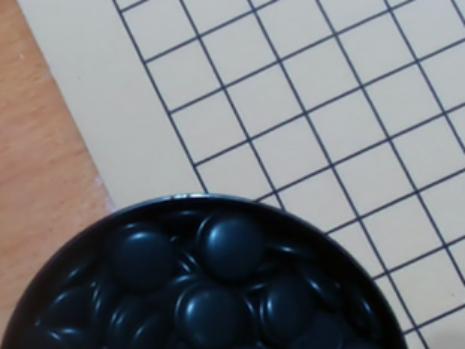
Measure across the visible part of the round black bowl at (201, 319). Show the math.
Real size ~ 12.3 cm
Edge pixels: (1, 347), (395, 319)
Size in pixels = sqrt((395 - 1)**2 + (347 - 319)**2) = 395 px
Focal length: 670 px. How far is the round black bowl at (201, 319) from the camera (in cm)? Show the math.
Distance = focal length * real size / size in pixels = 670 * 12.3 / 395 = 20.9 cm
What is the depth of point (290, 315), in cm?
21.4
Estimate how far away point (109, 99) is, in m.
0.265
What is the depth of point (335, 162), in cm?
25.9
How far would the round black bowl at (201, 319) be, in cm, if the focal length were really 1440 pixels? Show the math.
Distance = focal length * real size / size in pixels = 1440 * 12.3 / 395 = 44.8 cm
